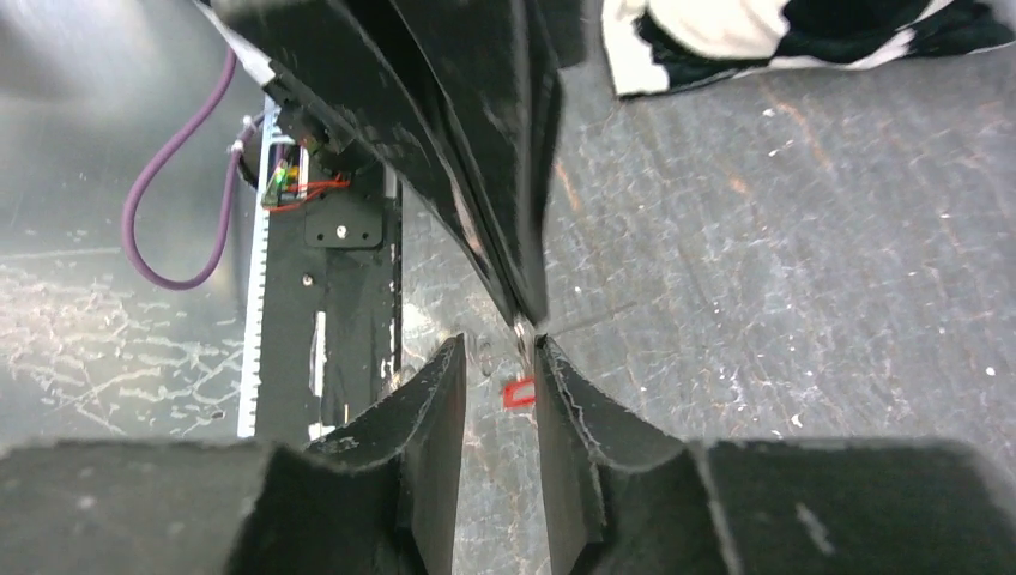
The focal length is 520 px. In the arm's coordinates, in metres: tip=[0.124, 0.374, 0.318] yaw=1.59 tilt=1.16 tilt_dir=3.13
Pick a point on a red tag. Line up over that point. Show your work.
Red tag: at (516, 392)
Going straight down, the gripper lands at: (476, 403)
Offset right in the picture ≈ 0.035 m
Offset up in the picture ≈ 0.009 m
Picture right, in the arm's axes = (cos(yaw), sin(yaw)) = (cos(1.59), sin(1.59)) = (-0.019, 1.000)
Picture up, in the arm's axes = (-sin(yaw), cos(yaw)) = (-1.000, -0.019)
Move = offset right × picture right + offset up × picture up = 0.035 × (-0.019, 1.000) + 0.009 × (-1.000, -0.019) = (-0.010, 0.035) m
New position = tip + move = (0.124, 0.374) + (-0.010, 0.035) = (0.114, 0.409) m
Distance to move = √((-0.010)² + 0.035²) = 0.036 m
Lined up to begin with (within 0.02 m)? 0.036 ≥ 0.02, so no
